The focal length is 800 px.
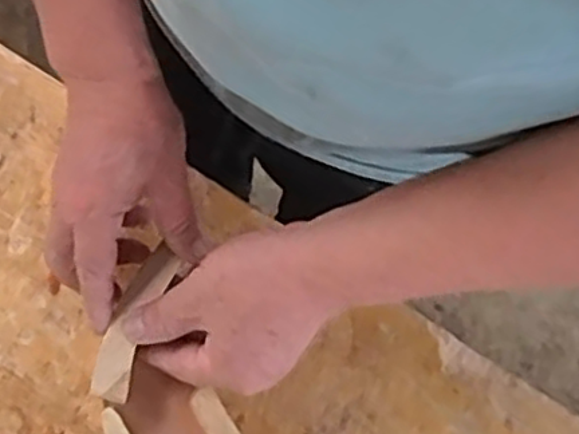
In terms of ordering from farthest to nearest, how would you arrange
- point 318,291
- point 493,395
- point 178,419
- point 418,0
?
1. point 493,395
2. point 178,419
3. point 318,291
4. point 418,0

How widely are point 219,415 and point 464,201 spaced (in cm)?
19.7

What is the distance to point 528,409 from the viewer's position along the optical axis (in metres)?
0.58

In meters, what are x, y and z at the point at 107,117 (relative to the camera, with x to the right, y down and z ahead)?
(-0.100, -0.055, 0.434)

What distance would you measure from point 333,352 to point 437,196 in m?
0.20

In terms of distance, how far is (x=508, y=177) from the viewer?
1.219ft

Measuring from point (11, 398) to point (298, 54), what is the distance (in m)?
0.32

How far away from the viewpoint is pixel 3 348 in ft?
1.67

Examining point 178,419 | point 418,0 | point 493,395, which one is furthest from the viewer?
point 493,395

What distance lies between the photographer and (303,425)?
541mm

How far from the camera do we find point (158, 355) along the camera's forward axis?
0.47m

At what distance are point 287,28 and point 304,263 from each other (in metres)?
0.14

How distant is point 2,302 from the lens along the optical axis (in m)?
0.52

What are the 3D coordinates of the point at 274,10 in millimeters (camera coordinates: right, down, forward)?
(-6, -77, 302)

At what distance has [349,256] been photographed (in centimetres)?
39.9

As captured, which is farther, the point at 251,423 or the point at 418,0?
the point at 251,423

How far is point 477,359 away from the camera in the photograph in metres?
0.58

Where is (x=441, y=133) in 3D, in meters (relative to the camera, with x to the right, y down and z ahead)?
(0.062, -0.035, 0.357)

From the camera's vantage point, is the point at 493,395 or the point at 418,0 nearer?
the point at 418,0

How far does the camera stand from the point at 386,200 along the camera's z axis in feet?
1.33

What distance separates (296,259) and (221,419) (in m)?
0.13

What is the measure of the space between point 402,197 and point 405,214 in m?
0.01
